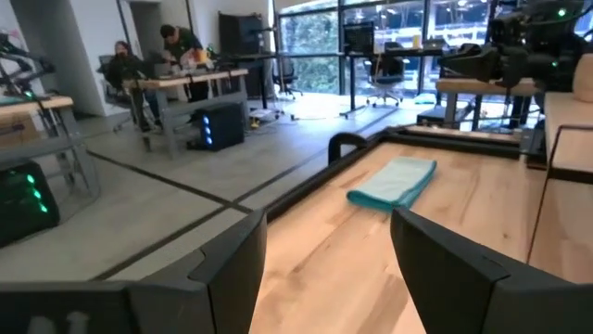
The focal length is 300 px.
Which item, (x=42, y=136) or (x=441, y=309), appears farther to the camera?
(x=42, y=136)

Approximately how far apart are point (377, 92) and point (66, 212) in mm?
4506

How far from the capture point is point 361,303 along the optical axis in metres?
0.313

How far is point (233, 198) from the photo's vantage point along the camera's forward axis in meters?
2.366

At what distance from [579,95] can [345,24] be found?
13.697 ft

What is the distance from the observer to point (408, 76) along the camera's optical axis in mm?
4804

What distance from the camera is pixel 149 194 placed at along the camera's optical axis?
2.526 metres

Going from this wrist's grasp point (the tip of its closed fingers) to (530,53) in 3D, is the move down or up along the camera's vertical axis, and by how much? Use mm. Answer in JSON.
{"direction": "up", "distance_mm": 236}

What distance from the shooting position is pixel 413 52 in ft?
12.135

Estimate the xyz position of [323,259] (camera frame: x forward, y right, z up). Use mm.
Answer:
(383, 31, -114)

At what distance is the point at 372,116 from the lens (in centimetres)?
450.2

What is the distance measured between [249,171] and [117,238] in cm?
123.5

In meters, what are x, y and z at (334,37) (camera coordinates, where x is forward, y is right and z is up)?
(4.874, 0.577, 2.156)

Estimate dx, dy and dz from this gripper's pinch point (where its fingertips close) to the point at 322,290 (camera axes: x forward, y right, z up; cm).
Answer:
(22.3, 1.6, -11.5)

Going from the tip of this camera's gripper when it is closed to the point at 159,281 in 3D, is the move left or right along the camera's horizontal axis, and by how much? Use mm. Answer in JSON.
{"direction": "left", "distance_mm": 37}

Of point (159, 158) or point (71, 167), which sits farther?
point (159, 158)

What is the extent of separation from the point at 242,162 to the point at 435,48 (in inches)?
107.72

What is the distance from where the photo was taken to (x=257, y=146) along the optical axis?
356.7 centimetres

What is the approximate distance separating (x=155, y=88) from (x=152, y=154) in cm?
80.9

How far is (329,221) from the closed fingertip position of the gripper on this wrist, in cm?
36.0

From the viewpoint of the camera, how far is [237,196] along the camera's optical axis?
7.805 ft

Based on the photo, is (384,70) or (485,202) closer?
(485,202)

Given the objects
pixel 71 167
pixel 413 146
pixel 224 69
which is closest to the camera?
pixel 413 146

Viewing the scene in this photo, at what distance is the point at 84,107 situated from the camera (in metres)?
5.342

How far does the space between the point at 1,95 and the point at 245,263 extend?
3107 mm

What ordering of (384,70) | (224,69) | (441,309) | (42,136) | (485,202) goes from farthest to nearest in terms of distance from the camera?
1. (384,70)
2. (224,69)
3. (42,136)
4. (485,202)
5. (441,309)

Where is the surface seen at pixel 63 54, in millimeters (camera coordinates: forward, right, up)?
(5086, -4045, 1982)
